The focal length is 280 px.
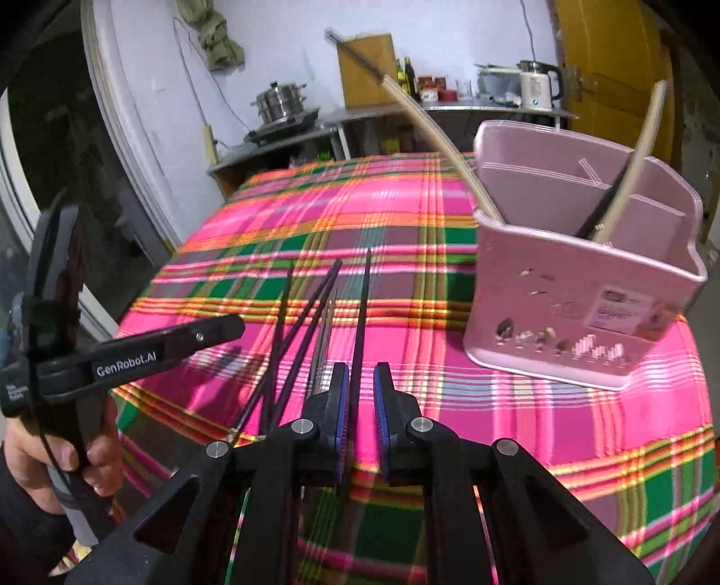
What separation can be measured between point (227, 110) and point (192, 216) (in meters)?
0.705

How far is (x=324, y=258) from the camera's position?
1.005ft

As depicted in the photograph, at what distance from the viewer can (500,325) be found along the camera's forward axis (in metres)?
0.152

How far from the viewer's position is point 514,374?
16.6 centimetres

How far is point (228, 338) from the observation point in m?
0.173

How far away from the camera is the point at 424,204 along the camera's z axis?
0.339m

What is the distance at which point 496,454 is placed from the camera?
6.2 cm

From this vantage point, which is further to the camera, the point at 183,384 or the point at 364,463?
the point at 183,384

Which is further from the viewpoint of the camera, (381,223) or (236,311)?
(381,223)

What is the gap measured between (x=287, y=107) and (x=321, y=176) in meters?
0.966

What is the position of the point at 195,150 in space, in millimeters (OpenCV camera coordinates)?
(-828, -773, 1080)

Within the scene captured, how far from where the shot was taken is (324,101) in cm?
130.2

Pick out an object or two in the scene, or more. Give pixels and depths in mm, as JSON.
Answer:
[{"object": "pink utensil holder", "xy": [580, 288], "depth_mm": 103}]

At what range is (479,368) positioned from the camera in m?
0.178

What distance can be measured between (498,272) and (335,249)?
0.215m

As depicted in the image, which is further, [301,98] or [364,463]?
[301,98]

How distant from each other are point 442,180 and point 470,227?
0.479 feet

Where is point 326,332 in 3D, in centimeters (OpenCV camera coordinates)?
(-2.7, 2.6, 23.1)
